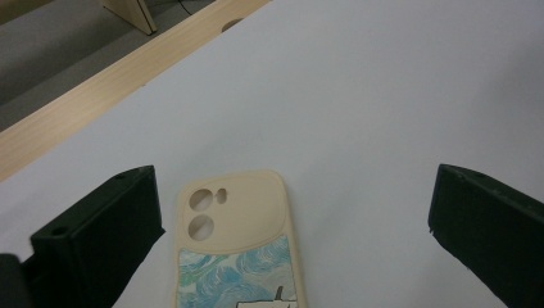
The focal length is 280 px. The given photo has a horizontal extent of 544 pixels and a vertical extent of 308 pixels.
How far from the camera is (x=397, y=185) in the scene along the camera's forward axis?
21.1cm

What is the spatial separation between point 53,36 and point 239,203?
6.529ft

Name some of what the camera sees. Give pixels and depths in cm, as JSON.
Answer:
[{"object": "phone case", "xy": [238, 244], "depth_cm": 18.7}]

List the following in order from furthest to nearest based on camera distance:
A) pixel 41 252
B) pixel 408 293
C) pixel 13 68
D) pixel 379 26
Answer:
pixel 13 68, pixel 379 26, pixel 408 293, pixel 41 252

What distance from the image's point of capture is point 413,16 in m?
0.323

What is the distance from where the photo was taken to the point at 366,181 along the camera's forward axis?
0.215 meters

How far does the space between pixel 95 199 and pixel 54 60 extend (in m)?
1.846

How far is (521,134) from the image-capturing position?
0.228m

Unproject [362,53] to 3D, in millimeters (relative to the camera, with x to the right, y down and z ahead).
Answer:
(99, -108, 298)

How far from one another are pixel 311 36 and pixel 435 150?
0.186 m

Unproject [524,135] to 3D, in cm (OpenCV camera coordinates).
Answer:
(20.9, -1.5, 22.7)

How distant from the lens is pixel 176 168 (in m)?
0.235

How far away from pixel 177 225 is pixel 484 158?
242 millimetres

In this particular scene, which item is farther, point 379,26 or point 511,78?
point 379,26

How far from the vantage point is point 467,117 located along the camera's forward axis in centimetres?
24.1

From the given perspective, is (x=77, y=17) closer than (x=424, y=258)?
No

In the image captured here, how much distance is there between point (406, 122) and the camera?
24.3 centimetres

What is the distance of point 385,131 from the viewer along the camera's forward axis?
24.0 cm
